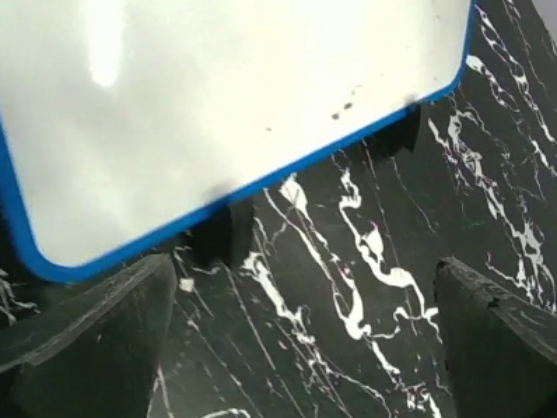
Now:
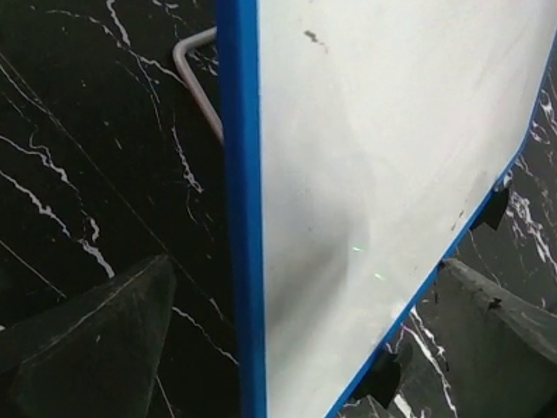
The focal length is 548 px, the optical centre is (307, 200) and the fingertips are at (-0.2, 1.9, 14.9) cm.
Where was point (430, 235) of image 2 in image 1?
[283, 100]
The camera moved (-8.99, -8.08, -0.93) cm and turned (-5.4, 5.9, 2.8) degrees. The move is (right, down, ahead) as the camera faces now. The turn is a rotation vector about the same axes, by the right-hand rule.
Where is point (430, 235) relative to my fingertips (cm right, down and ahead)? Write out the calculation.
Same point in image 1: (283, 100)
Lens distortion: small
With the camera's turn undone = (283, 100) rotated by (5.4, -5.9, -2.8) degrees = (218, 47)
Shift in x = 218 − 430 = -212 px
Pixels from centre = 218 − 307 = -89 px
Depth = (focal length × move right − pixels from centre × move ahead) ÷ shift = (548 × (-8.99) − (-89) × (-0.93)) ÷ (-212) = (-4926.52 − 82.77) ÷ (-212) = -5009.29 ÷ (-212) = 23.6 cm
Right of the camera = (x − centre x) × depth ÷ focal length = (430 − 307) × 23.6 ÷ 548 = 5.3 cm
Down from the camera = (y − centre y) × depth ÷ focal length = (235 − 200) × 23.6 ÷ 548 = 1.5 cm
Offset = (right, down, depth) − fingertips = (5.3, 1.5, 23.6) − (-0.2, 1.9, 14.9) = (5.5, -0.4, 8.7) cm
Would the fingertips close on that exact spot? no
